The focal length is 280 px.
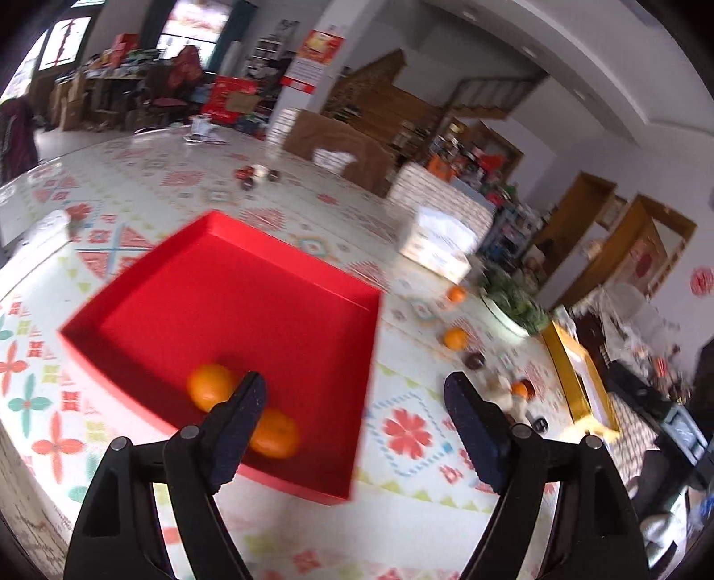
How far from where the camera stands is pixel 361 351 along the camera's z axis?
0.278 meters

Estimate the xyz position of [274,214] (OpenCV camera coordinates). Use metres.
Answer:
(-0.131, -0.138, 0.412)

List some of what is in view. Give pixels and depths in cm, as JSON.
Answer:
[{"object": "dark round fruit", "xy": [474, 359], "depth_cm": 34.0}, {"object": "big red box", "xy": [250, 286], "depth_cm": 27.6}]

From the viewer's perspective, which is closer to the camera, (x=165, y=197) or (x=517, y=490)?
(x=517, y=490)

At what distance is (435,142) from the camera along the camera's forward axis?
98.61 inches

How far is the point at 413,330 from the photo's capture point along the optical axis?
35.7 centimetres

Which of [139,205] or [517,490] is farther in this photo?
[139,205]

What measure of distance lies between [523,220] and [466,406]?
4246 mm

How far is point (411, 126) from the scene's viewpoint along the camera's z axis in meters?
3.255

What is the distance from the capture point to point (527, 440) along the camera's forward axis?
63 mm

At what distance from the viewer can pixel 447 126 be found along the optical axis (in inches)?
97.00

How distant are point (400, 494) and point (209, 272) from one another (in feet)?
0.917

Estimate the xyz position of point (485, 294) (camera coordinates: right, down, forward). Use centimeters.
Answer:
(26.9, -1.3, 52.9)

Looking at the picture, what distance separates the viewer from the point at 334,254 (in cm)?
40.3

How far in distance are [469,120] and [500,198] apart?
90.33 inches

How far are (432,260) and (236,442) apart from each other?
477 millimetres

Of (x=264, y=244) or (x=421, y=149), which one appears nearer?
(x=264, y=244)

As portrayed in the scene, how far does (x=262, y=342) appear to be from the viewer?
23.4 cm
